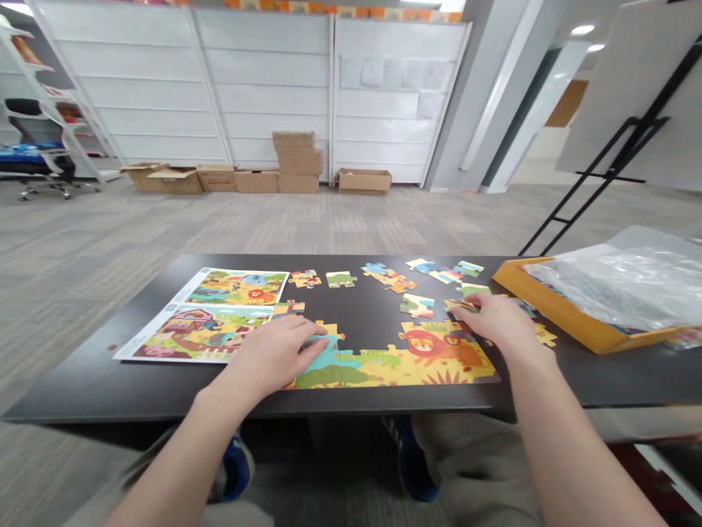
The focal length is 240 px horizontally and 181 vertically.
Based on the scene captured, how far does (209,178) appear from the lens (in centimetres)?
249.5

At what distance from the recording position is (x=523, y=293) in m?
0.475

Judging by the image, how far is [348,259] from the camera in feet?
5.376

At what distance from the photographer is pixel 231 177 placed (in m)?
2.543

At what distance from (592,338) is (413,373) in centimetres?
27.7

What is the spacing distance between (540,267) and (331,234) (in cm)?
149.1

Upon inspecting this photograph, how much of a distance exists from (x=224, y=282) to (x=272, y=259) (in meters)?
1.155

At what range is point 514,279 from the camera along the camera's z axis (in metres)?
0.489

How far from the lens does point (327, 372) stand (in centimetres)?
31.5

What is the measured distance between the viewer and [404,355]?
1.121 ft

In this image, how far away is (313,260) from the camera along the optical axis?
1.578 metres

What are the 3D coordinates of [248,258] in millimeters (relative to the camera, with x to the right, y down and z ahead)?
(-678, -45, 1580)

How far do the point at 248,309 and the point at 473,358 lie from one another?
354 millimetres

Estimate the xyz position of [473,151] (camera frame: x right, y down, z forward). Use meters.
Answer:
(1.262, -1.532, 2.578)

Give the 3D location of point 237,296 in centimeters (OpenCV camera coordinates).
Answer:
(-20.5, 7.8, 43.2)

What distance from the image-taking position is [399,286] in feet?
1.585

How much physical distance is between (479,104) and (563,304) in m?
2.857

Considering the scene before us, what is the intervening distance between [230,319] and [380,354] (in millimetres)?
240
